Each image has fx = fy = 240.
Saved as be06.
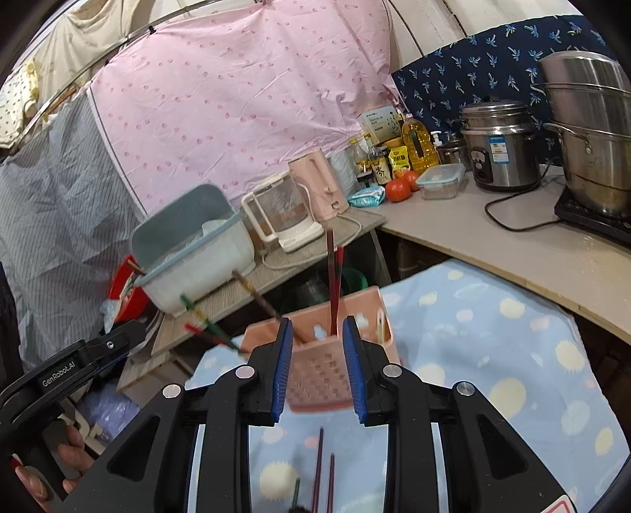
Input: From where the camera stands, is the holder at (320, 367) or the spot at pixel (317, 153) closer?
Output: Pretty sure it's the holder at (320, 367).
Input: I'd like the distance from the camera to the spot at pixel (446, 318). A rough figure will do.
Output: The depth is 367 millimetres.
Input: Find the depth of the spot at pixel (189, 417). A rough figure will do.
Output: Roughly 61 millimetres.
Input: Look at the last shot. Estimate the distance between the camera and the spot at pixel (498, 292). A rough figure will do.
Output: I'd say 349 millimetres.
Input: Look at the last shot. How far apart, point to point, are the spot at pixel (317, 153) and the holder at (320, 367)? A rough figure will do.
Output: My estimate is 649 millimetres.
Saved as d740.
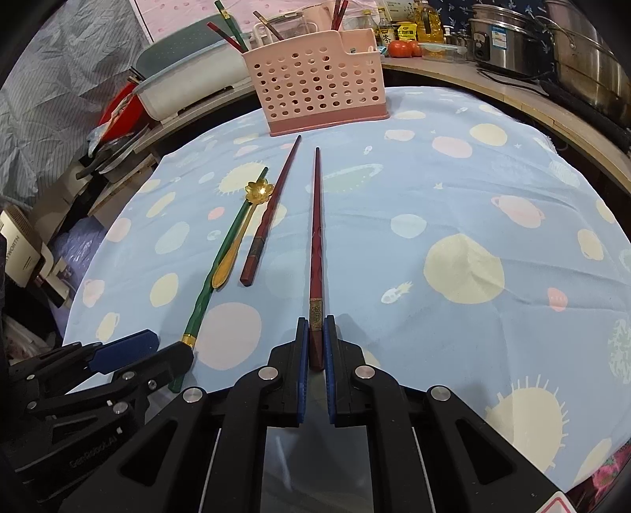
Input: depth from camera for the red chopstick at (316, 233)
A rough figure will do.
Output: That's 172 millimetres.
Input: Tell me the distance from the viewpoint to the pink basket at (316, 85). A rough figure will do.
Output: About 268 millimetres from the camera.
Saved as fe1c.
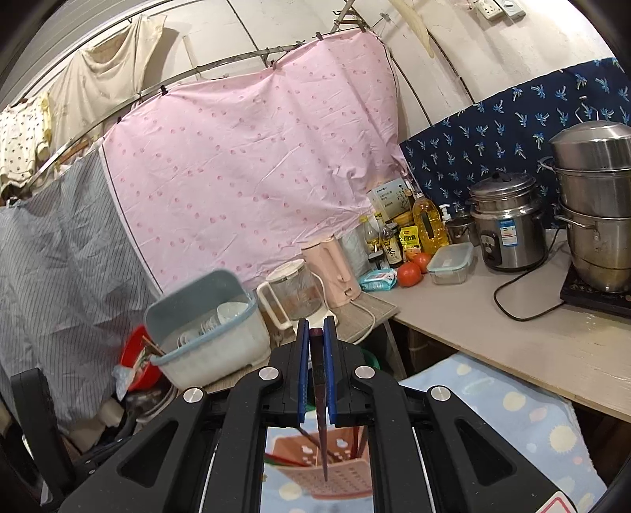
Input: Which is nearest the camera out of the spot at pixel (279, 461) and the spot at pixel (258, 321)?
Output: The spot at pixel (279, 461) is closer.
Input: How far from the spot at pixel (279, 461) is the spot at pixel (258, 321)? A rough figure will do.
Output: 482 millimetres
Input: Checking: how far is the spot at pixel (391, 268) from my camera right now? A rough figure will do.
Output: 1033 millimetres or so.
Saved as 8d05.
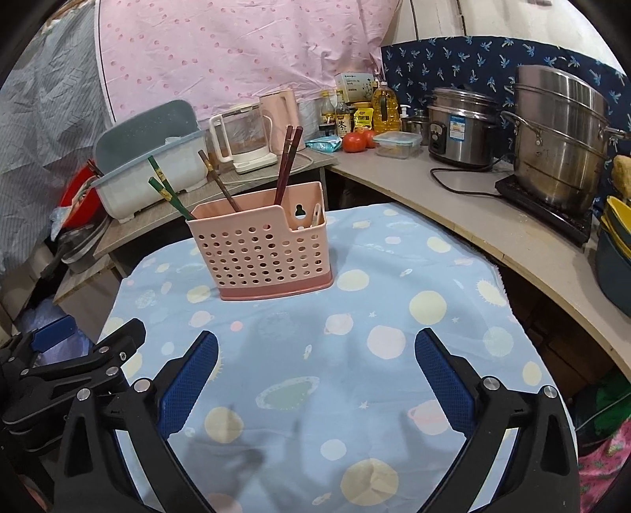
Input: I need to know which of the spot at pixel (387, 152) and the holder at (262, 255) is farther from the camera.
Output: Probably the spot at pixel (387, 152).
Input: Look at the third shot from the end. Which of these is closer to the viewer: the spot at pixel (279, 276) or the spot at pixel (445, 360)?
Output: The spot at pixel (445, 360) is in front.
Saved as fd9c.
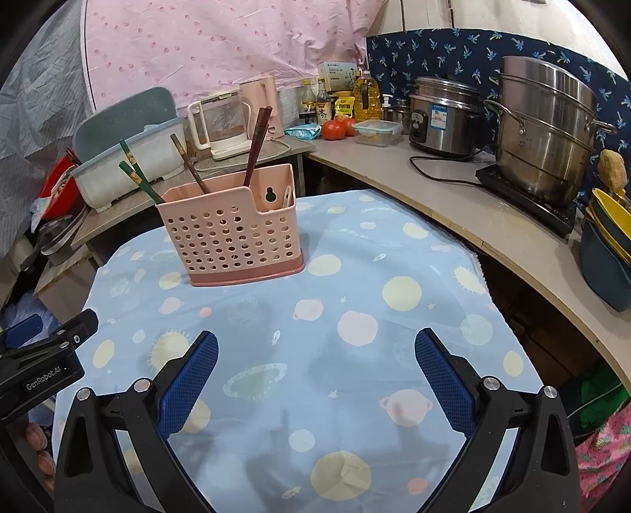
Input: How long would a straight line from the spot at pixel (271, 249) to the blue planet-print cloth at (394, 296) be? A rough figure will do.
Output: That's roughly 177 millimetres.
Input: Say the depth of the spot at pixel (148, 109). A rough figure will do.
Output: Approximately 564 millimetres.
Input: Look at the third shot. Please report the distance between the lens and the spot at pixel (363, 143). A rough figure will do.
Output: It's 1020 millimetres away.
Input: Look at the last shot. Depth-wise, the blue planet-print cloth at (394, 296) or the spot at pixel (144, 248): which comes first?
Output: That's the blue planet-print cloth at (394, 296).
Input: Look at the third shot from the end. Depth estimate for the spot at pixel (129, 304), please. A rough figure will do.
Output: Roughly 794 millimetres.
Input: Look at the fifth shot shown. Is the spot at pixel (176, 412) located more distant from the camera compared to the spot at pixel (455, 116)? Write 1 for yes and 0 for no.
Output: 0
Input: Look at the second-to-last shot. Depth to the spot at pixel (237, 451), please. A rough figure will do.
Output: Somewhere near 192 millimetres.
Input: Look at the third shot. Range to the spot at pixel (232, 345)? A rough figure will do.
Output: Depth: 668 millimetres.
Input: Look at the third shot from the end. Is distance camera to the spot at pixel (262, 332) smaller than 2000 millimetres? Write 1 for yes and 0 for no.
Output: 1
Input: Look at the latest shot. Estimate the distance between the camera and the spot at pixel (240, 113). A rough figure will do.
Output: The camera is 789 millimetres from the spot at pixel (240, 113).
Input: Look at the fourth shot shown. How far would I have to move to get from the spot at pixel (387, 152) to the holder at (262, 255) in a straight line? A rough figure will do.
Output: roughly 647 millimetres
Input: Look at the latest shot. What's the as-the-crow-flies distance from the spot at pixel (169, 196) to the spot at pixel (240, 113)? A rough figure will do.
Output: Straight line: 697 millimetres.
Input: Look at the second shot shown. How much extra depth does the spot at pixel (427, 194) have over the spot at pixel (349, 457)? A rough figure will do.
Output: The spot at pixel (427, 194) is 92 millimetres farther back.
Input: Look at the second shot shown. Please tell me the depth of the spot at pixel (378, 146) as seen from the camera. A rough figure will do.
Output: 241 millimetres or so.
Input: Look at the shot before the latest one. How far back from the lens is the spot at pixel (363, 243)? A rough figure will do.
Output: Approximately 444 millimetres.
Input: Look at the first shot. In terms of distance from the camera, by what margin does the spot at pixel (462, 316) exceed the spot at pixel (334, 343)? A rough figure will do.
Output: Roughly 105 millimetres farther from the camera.
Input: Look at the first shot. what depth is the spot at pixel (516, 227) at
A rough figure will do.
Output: Somewhere near 406 millimetres.
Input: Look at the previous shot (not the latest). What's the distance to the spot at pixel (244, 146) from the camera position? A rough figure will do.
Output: About 726 millimetres.
